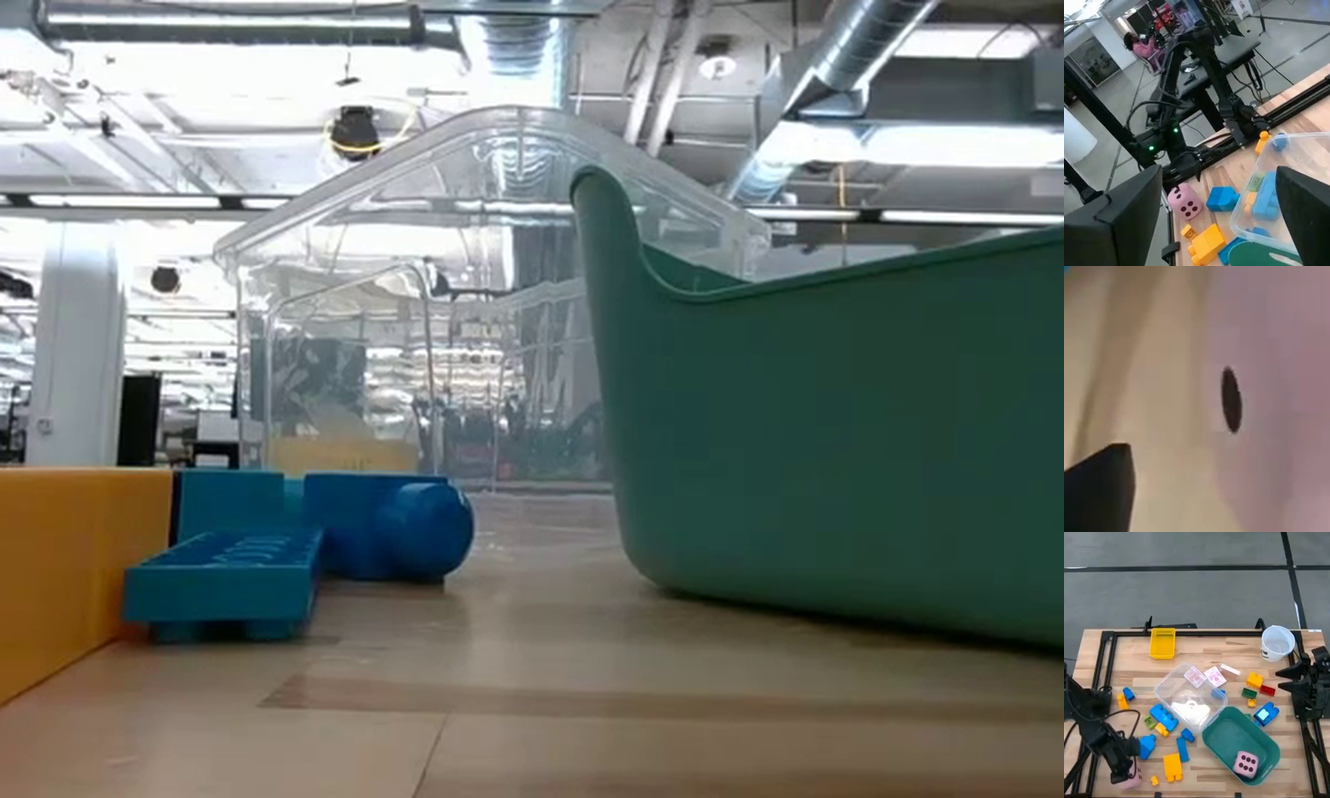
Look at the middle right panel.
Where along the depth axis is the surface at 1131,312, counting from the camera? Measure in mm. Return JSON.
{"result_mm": 168}
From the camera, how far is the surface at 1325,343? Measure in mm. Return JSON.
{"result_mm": 113}
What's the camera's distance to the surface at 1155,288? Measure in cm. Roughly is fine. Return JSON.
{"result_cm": 17}
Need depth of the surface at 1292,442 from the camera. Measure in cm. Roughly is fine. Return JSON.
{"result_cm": 12}
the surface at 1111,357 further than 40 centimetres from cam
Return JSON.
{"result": false}
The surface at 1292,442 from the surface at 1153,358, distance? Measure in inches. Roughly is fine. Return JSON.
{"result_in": 3}
